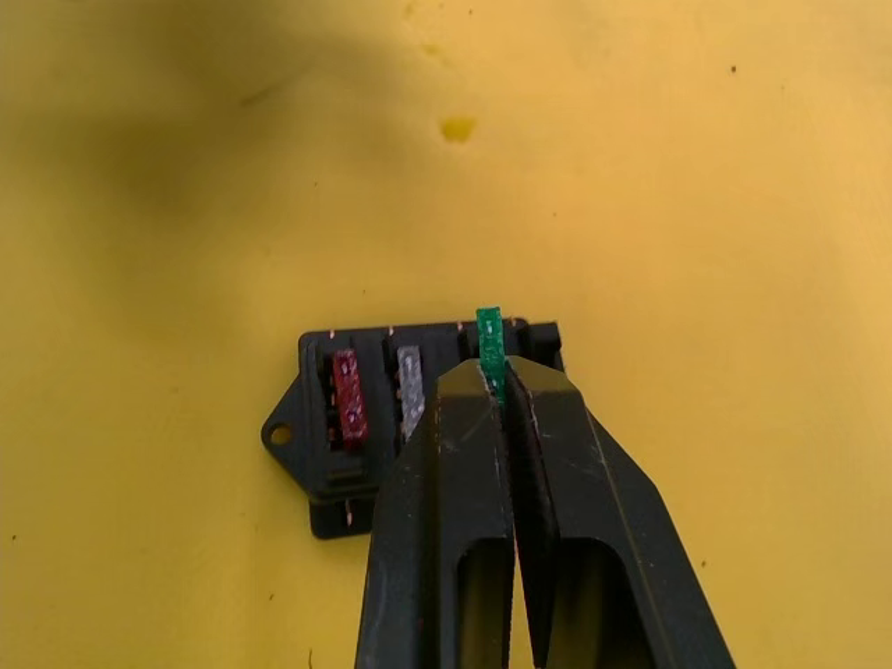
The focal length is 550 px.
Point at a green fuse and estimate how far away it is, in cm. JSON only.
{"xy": [488, 317], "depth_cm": 11.2}
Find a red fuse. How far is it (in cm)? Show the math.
Pixel: (351, 407)
Opposite edges: (342, 350), (357, 448)
Apparent size = √((357 − 342)² + (448 − 350)²) = 99 px
Real size ≈ 2.4 cm
Depth = focal length × real size ÷ apparent size = 550 × 2.4 ÷ 99 = 13.3 cm
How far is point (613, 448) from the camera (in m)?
0.070
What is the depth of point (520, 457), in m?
0.074
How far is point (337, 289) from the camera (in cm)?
14.9
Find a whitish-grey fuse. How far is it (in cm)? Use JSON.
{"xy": [407, 354], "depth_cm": 13.2}
